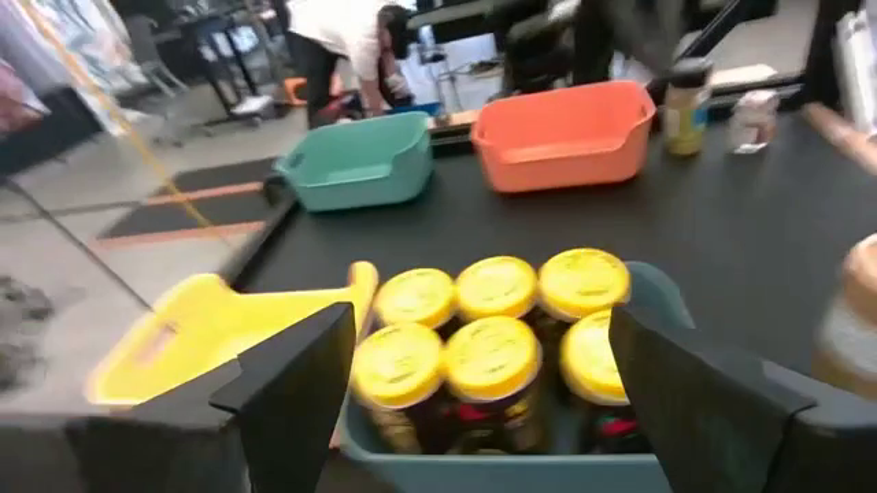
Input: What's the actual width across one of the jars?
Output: 4.9 centimeters, roughly.
